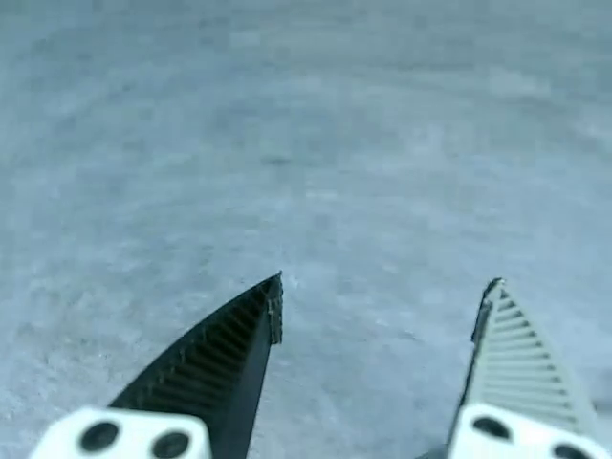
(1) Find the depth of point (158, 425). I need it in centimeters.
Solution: The depth is 7.5cm.
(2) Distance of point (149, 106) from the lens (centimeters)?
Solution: 17.5cm from the camera.
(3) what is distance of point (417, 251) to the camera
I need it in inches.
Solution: 7.3in, roughly.
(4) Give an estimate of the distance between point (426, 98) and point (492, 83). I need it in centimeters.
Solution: Approximately 2.4cm.
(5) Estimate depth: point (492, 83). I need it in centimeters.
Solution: It's about 16.0cm away.
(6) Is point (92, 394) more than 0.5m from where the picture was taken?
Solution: No.
